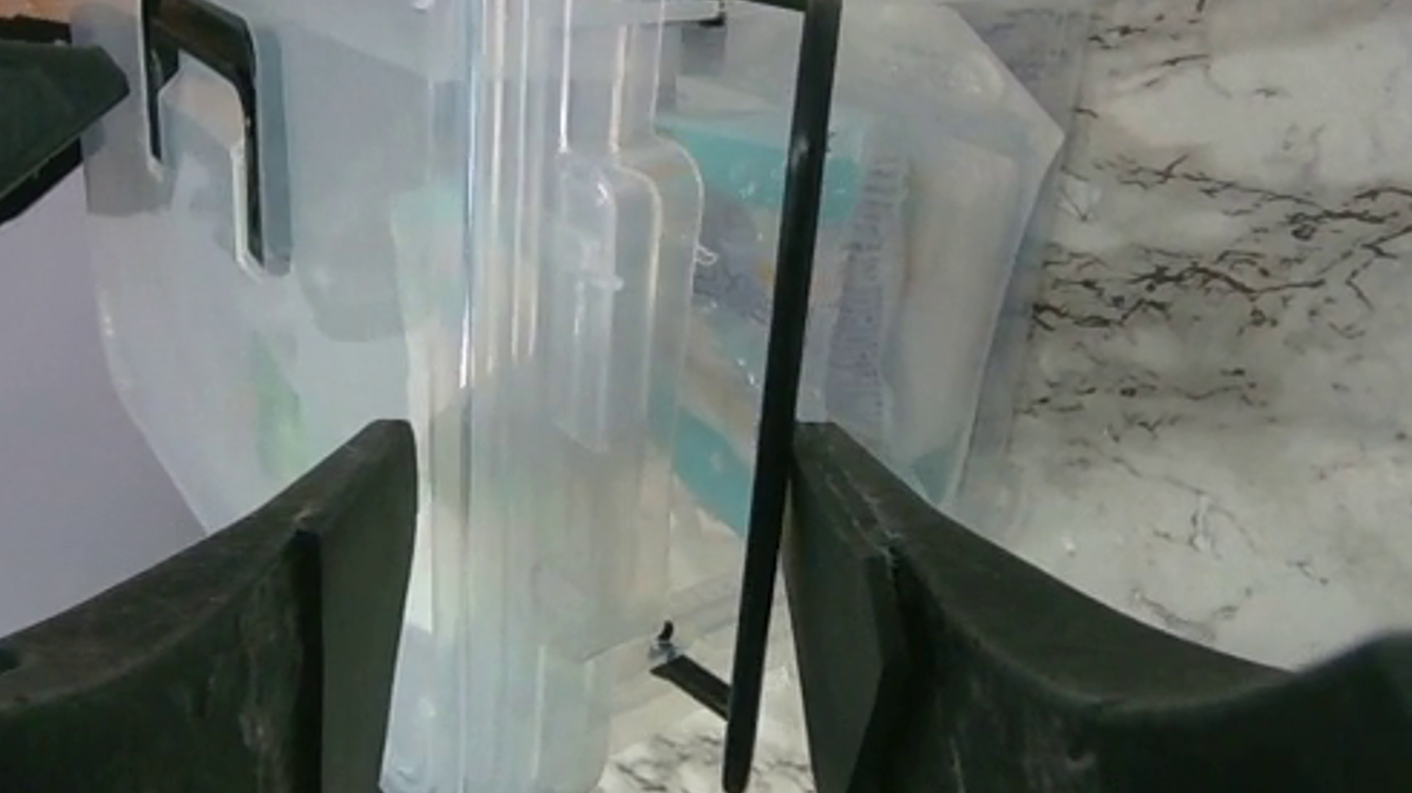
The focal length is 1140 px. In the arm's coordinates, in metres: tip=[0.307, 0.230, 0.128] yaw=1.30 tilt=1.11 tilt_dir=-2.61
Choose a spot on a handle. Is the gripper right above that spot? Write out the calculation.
Handle: at (191, 24)
Going straight down, the gripper lands at: (600, 439)
Gap right in the image ≈ -0.099 m
Gap up in the image ≈ 0.055 m
Image right, in the arm's axes = (cos(yaw), sin(yaw)) = (cos(1.30), sin(1.30)) = (0.267, 0.964)
Image up, in the arm's axes = (-sin(yaw), cos(yaw)) = (-0.964, 0.267)
Move = gap right · image right + gap up · image up = -0.099 · (0.267, 0.964) + 0.055 · (-0.964, 0.267) = (-0.079, -0.081) m
Target = tip + move = (0.307, 0.230) + (-0.079, -0.081) = (0.228, 0.149) m
Distance to move = √((-0.079)² + (-0.081)²) = 0.113 m
Lined up (within 0.02 m)? 0.113 ≥ 0.02, so no
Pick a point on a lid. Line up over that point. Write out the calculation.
Lid: at (389, 188)
Going straight down, the gripper lands at: (600, 439)
Gap right in the image ≈ -0.023 m
Gap up in the image ≈ 0.032 m
Image right, in the arm's axes = (cos(yaw), sin(yaw)) = (cos(1.30), sin(1.30)) = (0.267, 0.964)
Image up, in the arm's axes = (-sin(yaw), cos(yaw)) = (-0.964, 0.267)
Move = gap right · image right + gap up · image up = -0.023 · (0.267, 0.964) + 0.032 · (-0.964, 0.267) = (-0.037, -0.014) m
Target = tip + move = (0.307, 0.230) + (-0.037, -0.014) = (0.270, 0.216) m
Distance to move = √((-0.037)² + (-0.014)²) = 0.040 m
Already lined up (within 0.02 m)? 0.040 ≥ 0.02, so no
